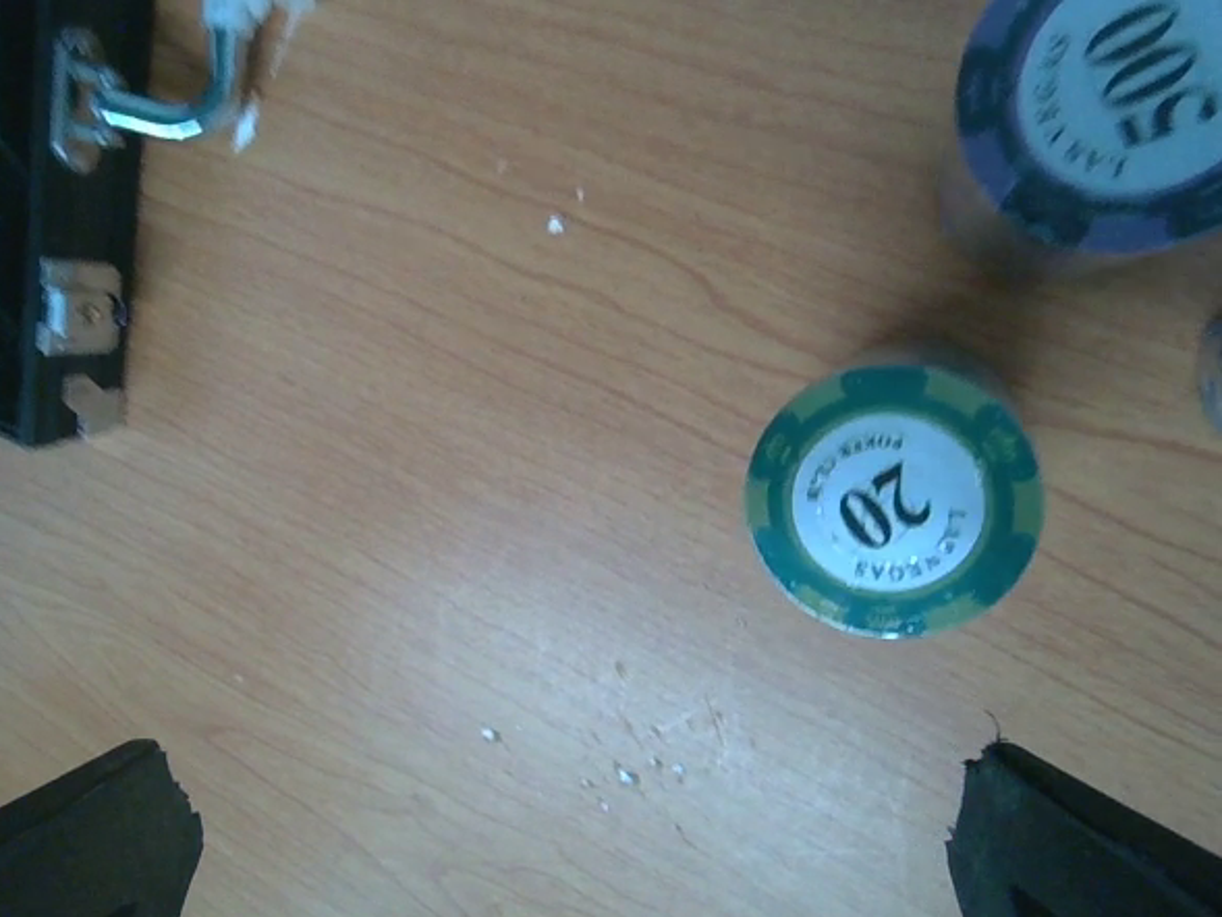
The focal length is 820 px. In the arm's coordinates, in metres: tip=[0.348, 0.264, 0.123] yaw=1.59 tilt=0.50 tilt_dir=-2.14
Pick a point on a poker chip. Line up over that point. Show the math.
Poker chip: pixel (893, 503)
Where the gripper would land: (761, 565)
Error right in the image ≈ 0.032 m
Error up in the image ≈ 0.028 m
Image right, in the arm's axes = (cos(yaw), sin(yaw)) = (cos(1.59), sin(1.59)) = (-0.019, 1.000)
Image up, in the arm's axes = (-sin(yaw), cos(yaw)) = (-1.000, -0.019)
Move = error right · image right + error up · image up = 0.032 · (-0.019, 1.000) + 0.028 · (-1.000, -0.019) = (-0.029, 0.031) m
Goal = tip + move = (0.348, 0.264) + (-0.029, 0.031) = (0.319, 0.295) m
Length of the move = √((-0.029)² + 0.031²) = 0.042 m
Lined up before the move (within 0.02 m)? 0.042 ≥ 0.02, so no
